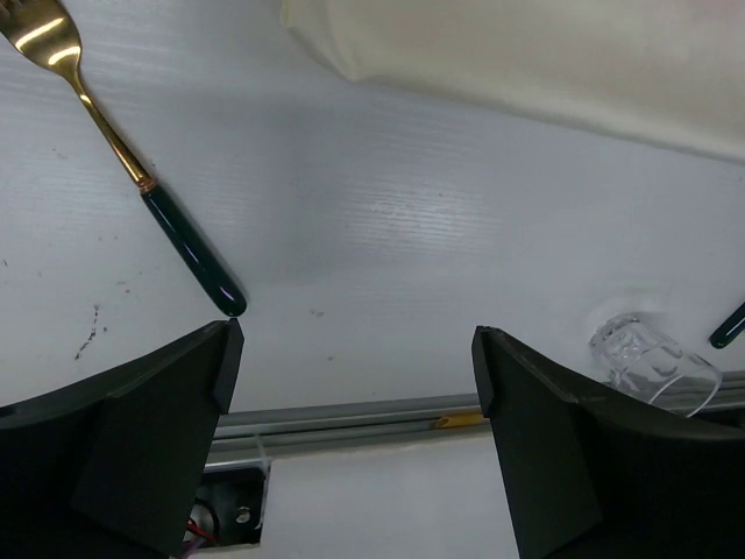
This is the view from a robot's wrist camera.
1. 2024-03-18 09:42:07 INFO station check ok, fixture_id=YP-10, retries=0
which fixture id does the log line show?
the fixture id is YP-10.
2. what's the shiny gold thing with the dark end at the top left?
it's a fork.
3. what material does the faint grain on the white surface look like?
wood
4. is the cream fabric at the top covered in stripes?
no
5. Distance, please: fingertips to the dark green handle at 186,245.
11.7 cm, roughly.
